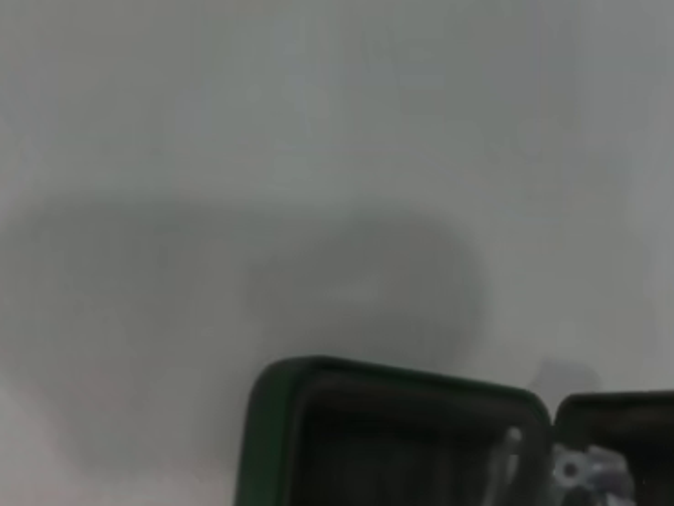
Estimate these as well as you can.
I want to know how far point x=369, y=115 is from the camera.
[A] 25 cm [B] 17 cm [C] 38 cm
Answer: A
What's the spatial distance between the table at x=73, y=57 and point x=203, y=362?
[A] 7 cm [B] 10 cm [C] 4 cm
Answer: A
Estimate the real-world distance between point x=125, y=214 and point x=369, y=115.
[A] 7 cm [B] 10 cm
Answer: A
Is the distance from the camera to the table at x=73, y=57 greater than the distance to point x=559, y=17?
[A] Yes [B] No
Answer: B
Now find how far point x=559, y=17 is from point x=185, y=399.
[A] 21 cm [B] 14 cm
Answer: B
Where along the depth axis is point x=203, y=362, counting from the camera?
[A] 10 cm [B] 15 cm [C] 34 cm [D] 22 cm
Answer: D
